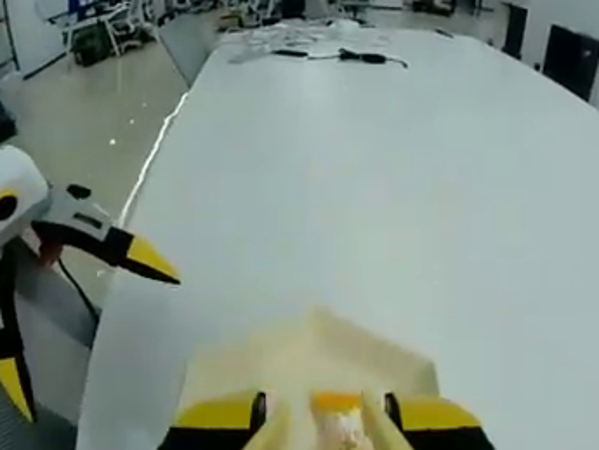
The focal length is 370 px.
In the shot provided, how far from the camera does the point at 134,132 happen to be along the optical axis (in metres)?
2.680

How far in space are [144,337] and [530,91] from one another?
3.731 feet

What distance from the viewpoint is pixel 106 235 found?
0.262 metres

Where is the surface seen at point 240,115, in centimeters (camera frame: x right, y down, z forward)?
(-12.1, -22.0, 70.9)

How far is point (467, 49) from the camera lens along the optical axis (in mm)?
1244

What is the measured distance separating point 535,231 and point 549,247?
32 mm

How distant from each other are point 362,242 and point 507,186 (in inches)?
10.81

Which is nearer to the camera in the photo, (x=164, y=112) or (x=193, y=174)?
(x=193, y=174)

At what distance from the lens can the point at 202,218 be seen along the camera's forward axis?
0.465 metres

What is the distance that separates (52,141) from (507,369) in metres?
3.615

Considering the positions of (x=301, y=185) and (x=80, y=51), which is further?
(x=80, y=51)

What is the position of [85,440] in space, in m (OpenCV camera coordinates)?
(-0.194, 0.187, 0.242)

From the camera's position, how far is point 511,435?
23.2cm

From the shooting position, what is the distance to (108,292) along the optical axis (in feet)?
1.220

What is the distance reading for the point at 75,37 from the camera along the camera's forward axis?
4.338m

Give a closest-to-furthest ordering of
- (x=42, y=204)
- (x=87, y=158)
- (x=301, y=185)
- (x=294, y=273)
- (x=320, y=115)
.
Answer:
(x=42, y=204)
(x=294, y=273)
(x=301, y=185)
(x=320, y=115)
(x=87, y=158)

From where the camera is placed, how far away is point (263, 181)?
0.523 m

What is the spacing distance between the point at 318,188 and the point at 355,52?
726 millimetres

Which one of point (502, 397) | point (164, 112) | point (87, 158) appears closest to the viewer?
point (502, 397)

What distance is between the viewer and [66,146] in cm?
262.5

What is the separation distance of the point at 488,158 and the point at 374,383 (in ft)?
1.505

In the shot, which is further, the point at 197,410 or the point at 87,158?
the point at 87,158

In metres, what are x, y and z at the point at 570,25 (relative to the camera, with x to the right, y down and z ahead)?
(2.035, -1.575, 1.917)
